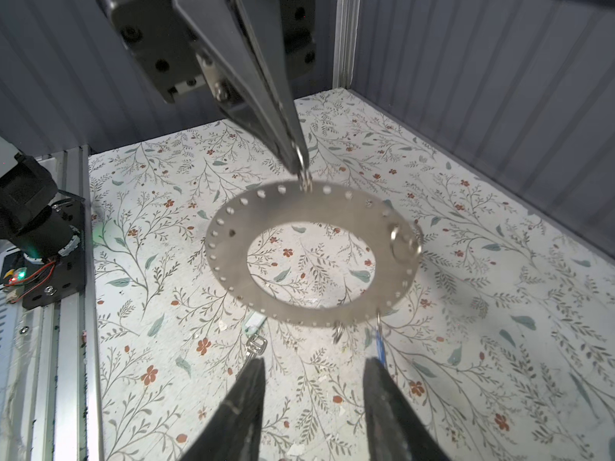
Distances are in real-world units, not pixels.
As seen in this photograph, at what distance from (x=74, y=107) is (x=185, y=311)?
21.42 inches

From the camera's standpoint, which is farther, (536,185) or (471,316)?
(536,185)

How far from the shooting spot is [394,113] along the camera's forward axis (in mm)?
736

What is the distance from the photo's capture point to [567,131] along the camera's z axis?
16.44 inches

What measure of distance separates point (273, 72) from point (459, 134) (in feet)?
2.03

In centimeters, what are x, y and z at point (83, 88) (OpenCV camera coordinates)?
(-48.4, -28.8, 56.7)

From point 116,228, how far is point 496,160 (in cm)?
75.2

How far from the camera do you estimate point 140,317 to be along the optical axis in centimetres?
36.2

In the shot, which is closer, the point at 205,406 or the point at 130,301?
the point at 205,406

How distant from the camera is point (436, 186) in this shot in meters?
0.52

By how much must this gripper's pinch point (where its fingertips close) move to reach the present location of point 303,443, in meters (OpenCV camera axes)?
(-0.006, 0.159, 0.180)

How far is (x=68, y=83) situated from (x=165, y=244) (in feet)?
1.40

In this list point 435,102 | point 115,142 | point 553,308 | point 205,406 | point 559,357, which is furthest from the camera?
point 115,142

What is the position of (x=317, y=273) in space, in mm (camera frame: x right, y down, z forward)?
(16, 61, 400)

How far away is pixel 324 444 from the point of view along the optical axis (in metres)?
0.27

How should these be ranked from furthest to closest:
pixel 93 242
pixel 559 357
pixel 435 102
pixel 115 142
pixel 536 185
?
pixel 115 142
pixel 435 102
pixel 536 185
pixel 93 242
pixel 559 357

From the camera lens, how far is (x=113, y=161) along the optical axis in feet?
1.92

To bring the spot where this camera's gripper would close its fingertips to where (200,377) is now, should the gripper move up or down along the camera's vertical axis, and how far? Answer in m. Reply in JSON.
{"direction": "down", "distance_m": 0.115}

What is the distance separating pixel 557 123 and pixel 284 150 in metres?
0.55

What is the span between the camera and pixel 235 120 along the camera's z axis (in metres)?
0.15

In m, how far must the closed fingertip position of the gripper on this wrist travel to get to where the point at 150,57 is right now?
0.15

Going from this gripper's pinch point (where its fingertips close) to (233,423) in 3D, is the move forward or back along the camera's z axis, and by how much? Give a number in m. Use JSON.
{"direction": "back", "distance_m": 0.030}

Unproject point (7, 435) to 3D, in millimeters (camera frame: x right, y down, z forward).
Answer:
(-313, 201, 284)

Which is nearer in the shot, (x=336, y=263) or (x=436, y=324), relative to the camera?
(x=436, y=324)

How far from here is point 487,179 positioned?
531mm

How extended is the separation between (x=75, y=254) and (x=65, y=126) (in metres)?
0.36

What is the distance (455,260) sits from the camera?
16.13 inches
